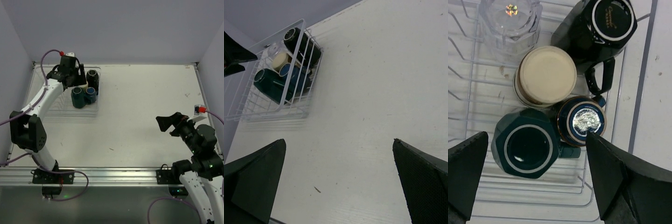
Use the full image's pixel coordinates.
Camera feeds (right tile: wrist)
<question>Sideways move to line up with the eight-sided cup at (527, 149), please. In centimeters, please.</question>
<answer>left: 1.0cm</answer>
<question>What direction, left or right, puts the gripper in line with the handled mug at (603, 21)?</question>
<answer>right</answer>
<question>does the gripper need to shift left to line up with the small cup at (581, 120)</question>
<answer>no</answer>
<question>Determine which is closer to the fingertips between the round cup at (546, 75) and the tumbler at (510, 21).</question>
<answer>the round cup</answer>
